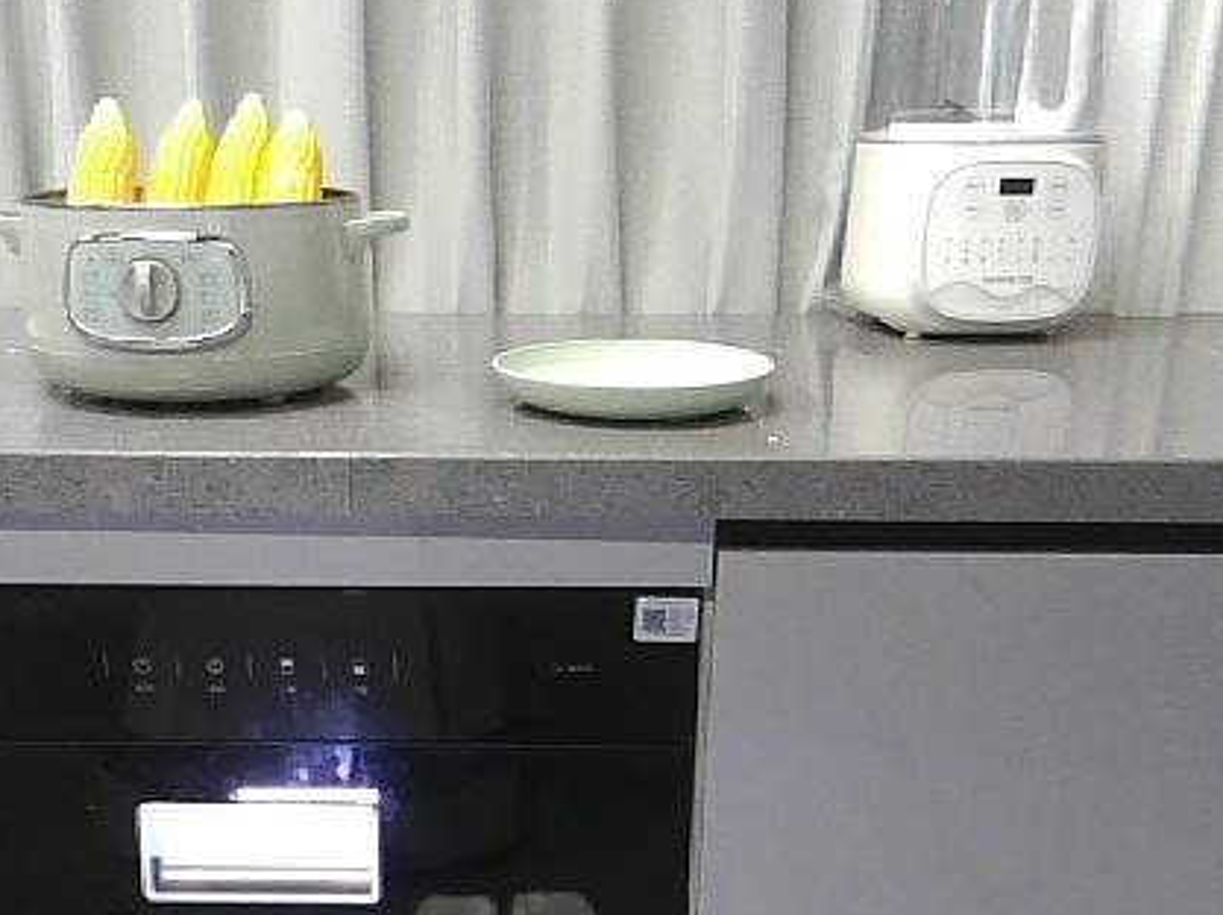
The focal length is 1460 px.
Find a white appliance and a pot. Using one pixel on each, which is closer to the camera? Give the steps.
White appliance: pixel (972, 209), depth ~ 124.1 cm
Pot: pixel (209, 303), depth ~ 95.3 cm
Comparison: 95.3 < 124.1
Answer: pot
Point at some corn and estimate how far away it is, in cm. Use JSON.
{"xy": [107, 145], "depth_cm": 107.2}
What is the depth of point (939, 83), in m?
1.357
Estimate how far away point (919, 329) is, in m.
1.311
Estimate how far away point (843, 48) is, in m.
1.394
